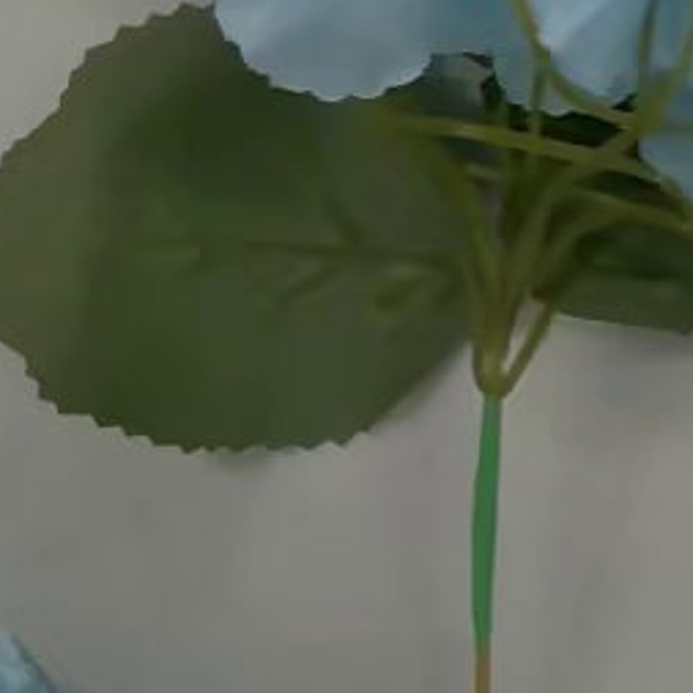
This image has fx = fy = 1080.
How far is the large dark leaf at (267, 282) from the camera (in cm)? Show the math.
True size ≈ 9.4 cm
Endpoints: (14, 146), (431, 371)
Apparent size = √((431 − 14)² + (371 − 146)²) = 474 px
Depth = focal length × true size / apparent size = 1080 × 9.4 / 474 = 21.4 cm
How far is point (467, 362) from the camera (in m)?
0.211
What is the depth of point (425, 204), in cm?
20.4
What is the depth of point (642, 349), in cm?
20.2
